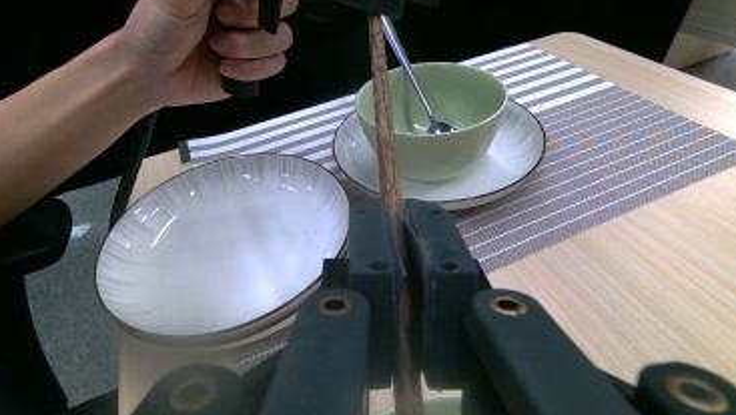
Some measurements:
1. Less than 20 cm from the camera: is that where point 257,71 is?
No.
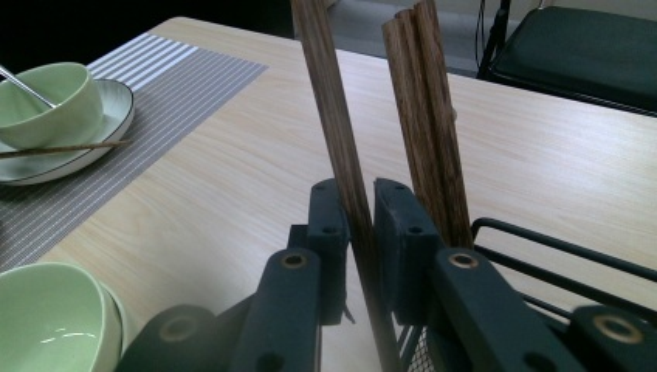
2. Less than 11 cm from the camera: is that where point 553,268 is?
No.
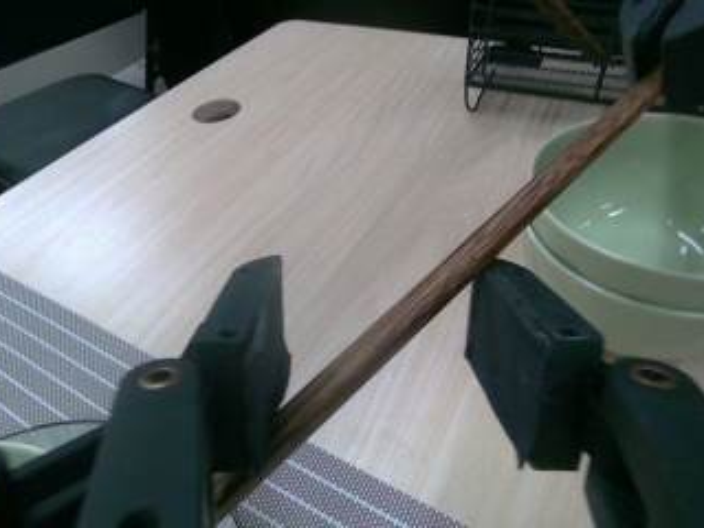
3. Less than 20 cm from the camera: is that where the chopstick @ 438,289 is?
Yes.
